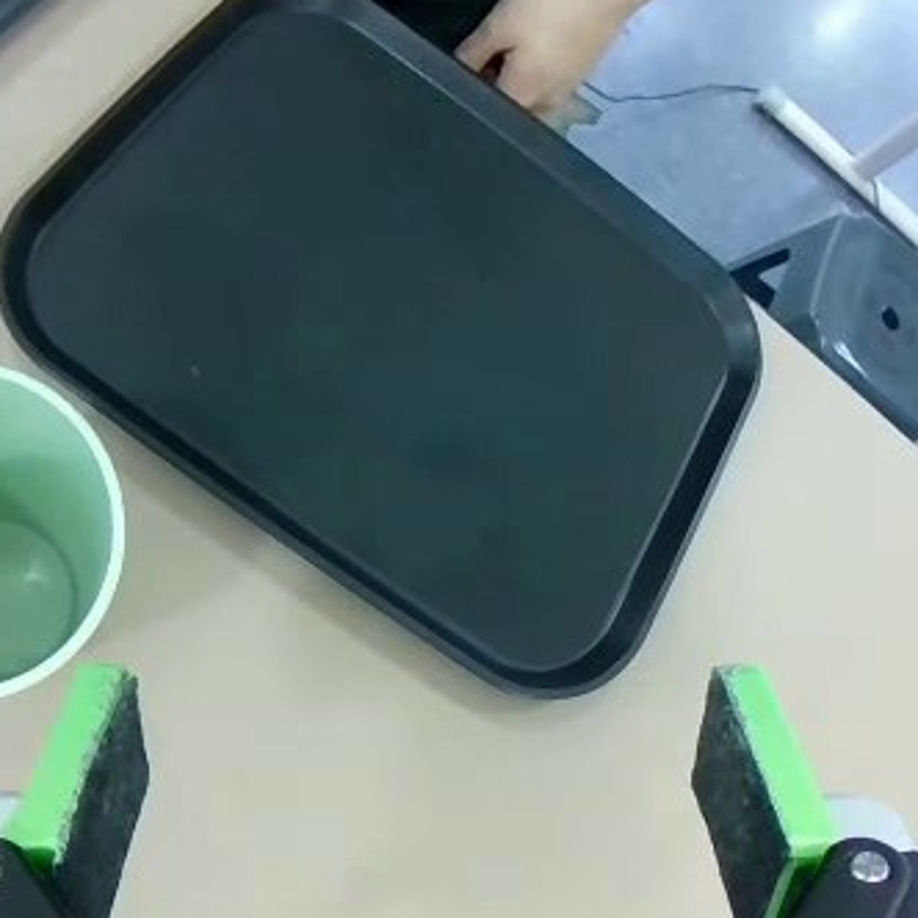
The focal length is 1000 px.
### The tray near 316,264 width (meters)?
0.344 m

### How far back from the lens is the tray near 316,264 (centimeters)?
46.1 cm

